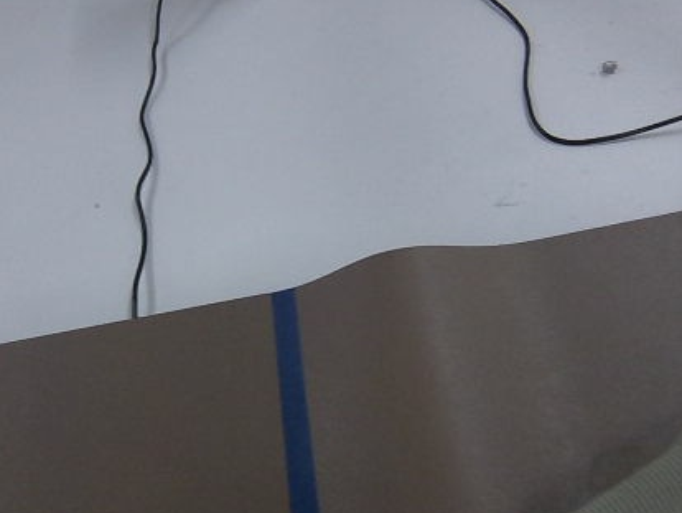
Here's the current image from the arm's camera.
Tell me if the surface at 48,254 is beyond 900 mm from the camera. Answer: no
Checking: how far is the surface at 338,340 from my camera right now? Answer: 300 mm
Estimate the distance from the camera to the surface at 221,256. Answer: 472 mm
Can you tell how far the surface at 374,423 is from the camera? Answer: 275 mm
in the picture how much farther away the surface at 658,68 is than the surface at 646,350 Answer: 252 mm
How much distance separates the camera from the surface at 186,96? Answer: 580 mm
Between the surface at 338,340 and the surface at 48,254, what's the distance? Answer: 271 mm
